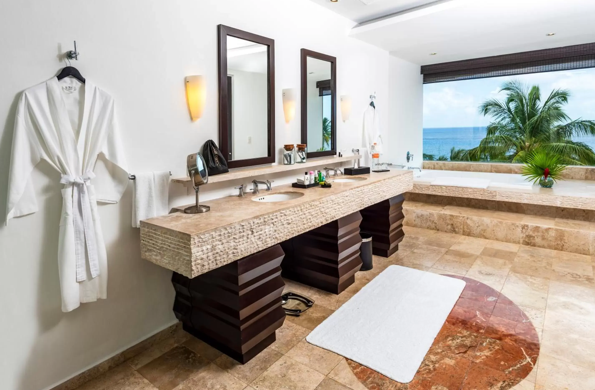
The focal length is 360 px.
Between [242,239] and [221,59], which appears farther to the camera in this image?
[221,59]

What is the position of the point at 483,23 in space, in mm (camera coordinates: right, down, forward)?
(1925, -1768, 3712)

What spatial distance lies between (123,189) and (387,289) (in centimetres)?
215

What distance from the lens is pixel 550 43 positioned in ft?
16.1

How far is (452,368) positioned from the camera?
1992mm

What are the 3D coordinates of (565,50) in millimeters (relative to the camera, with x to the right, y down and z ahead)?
(3872, -2074, 5154)

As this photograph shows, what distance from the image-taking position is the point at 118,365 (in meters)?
2.12

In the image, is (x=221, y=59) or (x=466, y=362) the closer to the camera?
(x=466, y=362)

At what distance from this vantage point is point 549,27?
4017mm

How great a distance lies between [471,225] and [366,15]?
109 inches

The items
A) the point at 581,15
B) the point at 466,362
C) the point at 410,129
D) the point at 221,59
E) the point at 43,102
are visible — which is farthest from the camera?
the point at 410,129

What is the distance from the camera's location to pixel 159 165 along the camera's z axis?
228 cm

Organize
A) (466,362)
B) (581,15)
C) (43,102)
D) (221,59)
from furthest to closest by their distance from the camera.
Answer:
1. (581,15)
2. (221,59)
3. (466,362)
4. (43,102)

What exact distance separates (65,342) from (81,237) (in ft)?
1.90

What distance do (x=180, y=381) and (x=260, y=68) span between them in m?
2.23

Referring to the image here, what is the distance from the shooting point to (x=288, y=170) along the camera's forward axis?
10.6 ft

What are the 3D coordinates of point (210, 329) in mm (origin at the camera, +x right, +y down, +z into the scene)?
(-533, 824, 2219)

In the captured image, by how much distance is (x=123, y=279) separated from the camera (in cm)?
216

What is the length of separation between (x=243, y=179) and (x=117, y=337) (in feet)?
4.44

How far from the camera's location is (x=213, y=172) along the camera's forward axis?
8.10 feet

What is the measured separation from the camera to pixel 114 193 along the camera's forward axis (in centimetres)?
204

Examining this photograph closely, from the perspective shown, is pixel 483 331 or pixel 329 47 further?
pixel 329 47

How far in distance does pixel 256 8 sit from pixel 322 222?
1.72 meters
